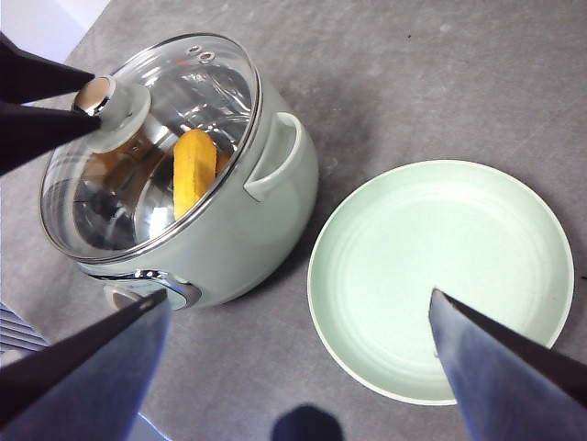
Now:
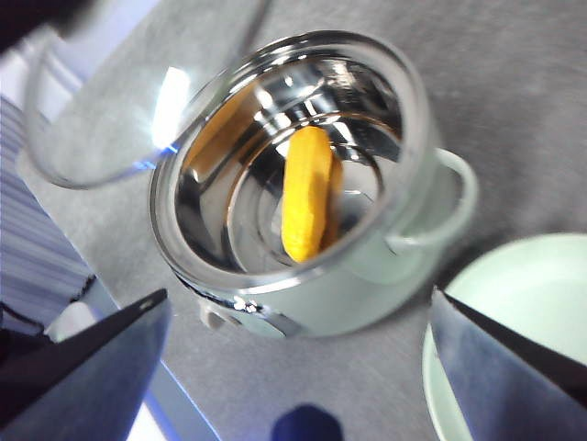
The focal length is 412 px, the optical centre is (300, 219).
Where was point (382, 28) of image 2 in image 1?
[255, 51]
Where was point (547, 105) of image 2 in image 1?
[382, 81]
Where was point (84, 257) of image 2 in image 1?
[11, 306]
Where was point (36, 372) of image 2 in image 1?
on the gripper
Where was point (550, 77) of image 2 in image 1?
[383, 61]
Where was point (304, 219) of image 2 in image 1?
[190, 200]
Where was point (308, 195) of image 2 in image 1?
[193, 181]
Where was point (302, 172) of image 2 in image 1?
[186, 165]
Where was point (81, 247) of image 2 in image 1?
[7, 299]
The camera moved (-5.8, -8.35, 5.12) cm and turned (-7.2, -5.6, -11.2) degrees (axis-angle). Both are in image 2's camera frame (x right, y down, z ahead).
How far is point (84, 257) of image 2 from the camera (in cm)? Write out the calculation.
In image 1: (11, 306)
Lens distortion: small
Without the rotation = (11, 306) rotated by (7.2, 5.6, 11.2) degrees = (64, 200)
Shift in y = 200 − 257 = -57 px
Pixels from centre = 200 − 219 = -19 px
Depth = (focal length × move down − pixels from centre × move ahead) / shift = (412 × (-8.35) − (-19) × 5.12) / (-57) = (-3440.2 − (-97.28)) / (-57) = -3342.92 / (-57) = 58.6 cm
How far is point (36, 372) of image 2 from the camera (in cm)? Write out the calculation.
In image 1: it moves with the camera, so can't triangulate
Depth by eye ≈ 8.0 cm
